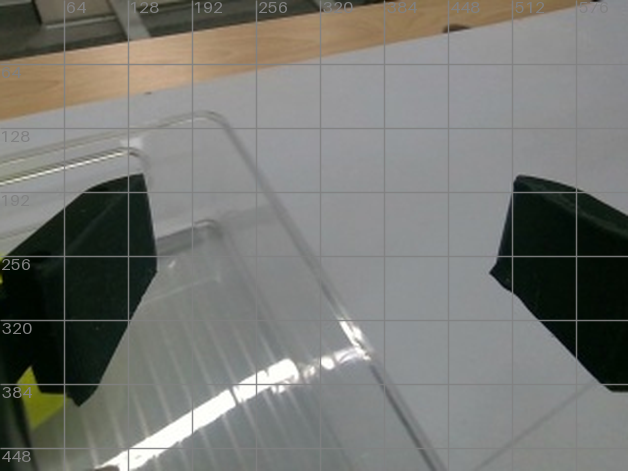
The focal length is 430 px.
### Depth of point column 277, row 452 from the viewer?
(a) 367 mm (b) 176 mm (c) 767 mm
b

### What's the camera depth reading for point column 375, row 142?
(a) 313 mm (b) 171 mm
a

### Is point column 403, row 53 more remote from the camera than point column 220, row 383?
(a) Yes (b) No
a

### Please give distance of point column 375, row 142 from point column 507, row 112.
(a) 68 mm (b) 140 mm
b

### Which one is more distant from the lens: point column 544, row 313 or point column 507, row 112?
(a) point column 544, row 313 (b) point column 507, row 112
b

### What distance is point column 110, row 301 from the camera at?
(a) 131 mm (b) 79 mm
b

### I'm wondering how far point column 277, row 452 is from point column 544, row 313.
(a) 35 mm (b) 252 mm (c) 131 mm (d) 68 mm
c

